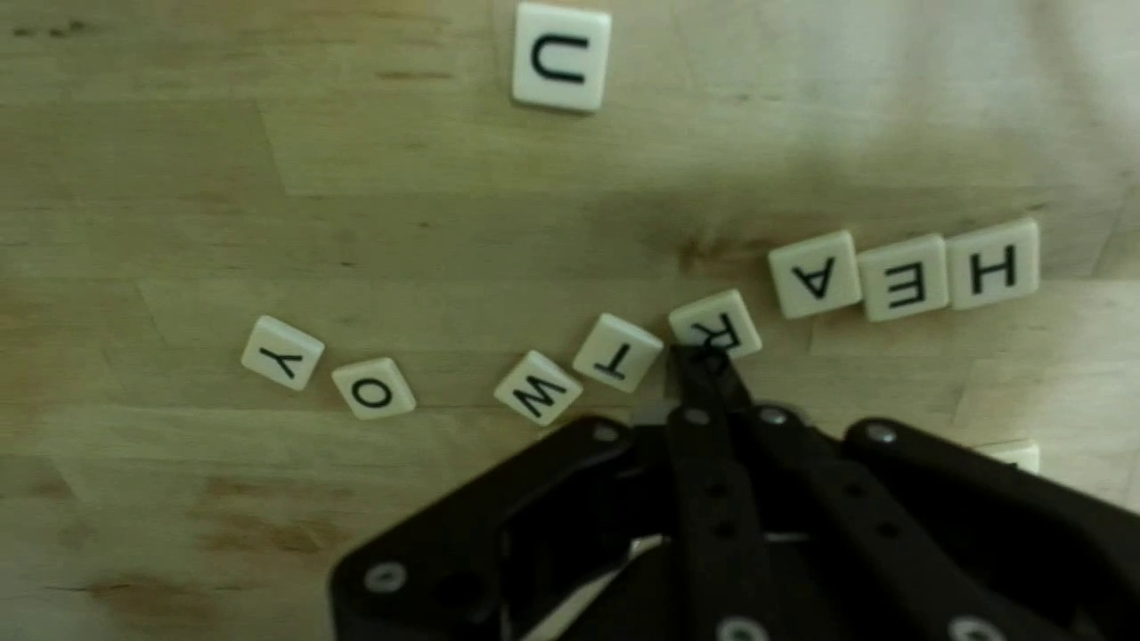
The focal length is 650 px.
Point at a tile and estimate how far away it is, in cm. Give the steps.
Pixel: (813, 263)
Edge pixels: (775, 286), (855, 265)
Apparent span = √((855 - 775)² + (286 - 265)²) = 83 px
Real span ≈ 1.8 cm
Depth = focal length · real span / apparent span = 650 · 1.8 / 83 = 14.1 cm
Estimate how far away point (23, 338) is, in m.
0.194
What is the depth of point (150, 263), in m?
0.174
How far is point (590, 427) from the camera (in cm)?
12.0
